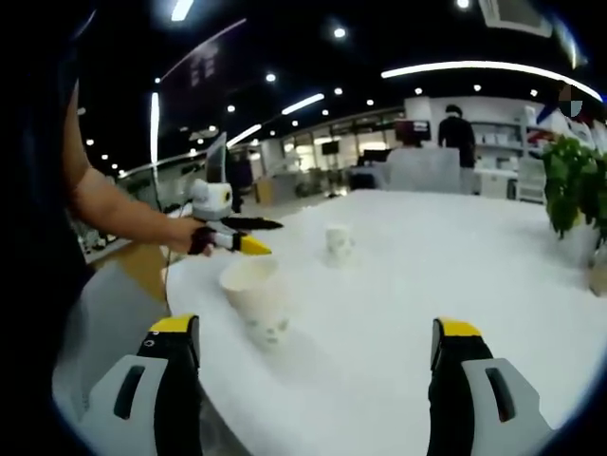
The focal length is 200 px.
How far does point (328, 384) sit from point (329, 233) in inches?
11.28

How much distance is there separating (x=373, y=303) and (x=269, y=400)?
0.21m

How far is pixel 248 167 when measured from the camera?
17.281 feet

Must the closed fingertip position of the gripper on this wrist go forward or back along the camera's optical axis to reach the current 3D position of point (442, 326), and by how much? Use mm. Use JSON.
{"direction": "back", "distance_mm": 46}

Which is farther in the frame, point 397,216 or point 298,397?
point 397,216

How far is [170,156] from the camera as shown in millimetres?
4655

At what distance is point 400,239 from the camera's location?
491 mm

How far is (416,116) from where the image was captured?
4.02 metres

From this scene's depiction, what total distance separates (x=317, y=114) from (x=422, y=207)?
5.37m

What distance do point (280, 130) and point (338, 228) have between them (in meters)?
5.58

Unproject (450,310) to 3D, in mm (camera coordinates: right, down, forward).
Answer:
(203, 117, 229)

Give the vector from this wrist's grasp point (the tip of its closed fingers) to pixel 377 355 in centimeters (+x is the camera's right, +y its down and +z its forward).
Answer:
(6.5, 9.3, 6.9)

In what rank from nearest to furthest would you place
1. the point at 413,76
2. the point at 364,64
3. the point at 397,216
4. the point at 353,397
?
the point at 353,397, the point at 397,216, the point at 364,64, the point at 413,76

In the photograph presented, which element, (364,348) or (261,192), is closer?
(364,348)

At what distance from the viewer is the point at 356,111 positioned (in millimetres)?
4872

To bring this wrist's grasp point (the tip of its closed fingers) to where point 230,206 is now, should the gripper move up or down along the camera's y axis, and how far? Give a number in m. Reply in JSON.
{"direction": "up", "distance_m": 0.104}

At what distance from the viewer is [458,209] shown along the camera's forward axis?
0.65 m

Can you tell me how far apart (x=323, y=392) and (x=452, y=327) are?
0.526ft

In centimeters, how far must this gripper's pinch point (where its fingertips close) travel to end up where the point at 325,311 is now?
18.0

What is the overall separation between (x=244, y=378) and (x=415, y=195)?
1.06m

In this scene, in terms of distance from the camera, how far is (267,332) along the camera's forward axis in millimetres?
218

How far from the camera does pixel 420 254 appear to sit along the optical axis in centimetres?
40.3

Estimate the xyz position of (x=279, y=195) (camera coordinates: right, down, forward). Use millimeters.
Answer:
(-954, -980, 5467)

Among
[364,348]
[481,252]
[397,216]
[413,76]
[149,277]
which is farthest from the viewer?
[413,76]

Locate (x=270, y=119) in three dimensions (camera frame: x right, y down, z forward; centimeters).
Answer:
(-118.0, -305.9, 483.5)

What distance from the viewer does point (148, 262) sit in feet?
4.65

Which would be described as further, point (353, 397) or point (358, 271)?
point (358, 271)
